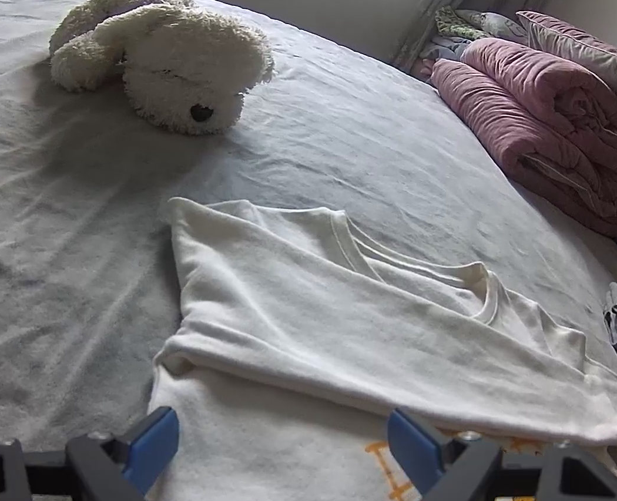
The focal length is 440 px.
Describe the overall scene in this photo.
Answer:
A partly folded white garment with some orange printing lies on a grey cloth surface that looks like a bed. A fluffy, pale stuffed toy lies beyond it, and pink bedding is piled in the background on the right. Two blue-padded gripper fingers show at the bottom edge.
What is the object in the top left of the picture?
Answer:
It is a fluffy, off-white stuffed toy with a dark nose or eye.
How far back from the lens is the surface at <230, 384> in metres? Round it. Leave out the unit.
Answer:
0.18
Which would the camera see as farther away: the surface at <22, 325> or the white T-shirt seen at <335, 320>?
Answer:
white T-shirt seen at <335, 320>
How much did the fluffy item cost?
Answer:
The photo can't show what it cost.
